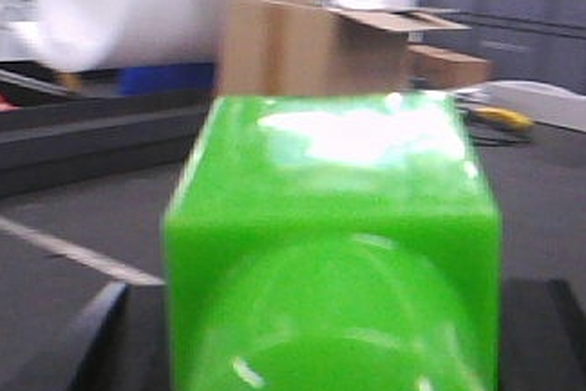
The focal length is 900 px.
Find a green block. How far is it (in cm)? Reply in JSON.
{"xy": [333, 324], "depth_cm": 8.8}
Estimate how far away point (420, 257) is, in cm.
9.9
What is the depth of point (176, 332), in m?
0.100
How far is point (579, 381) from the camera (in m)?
0.104
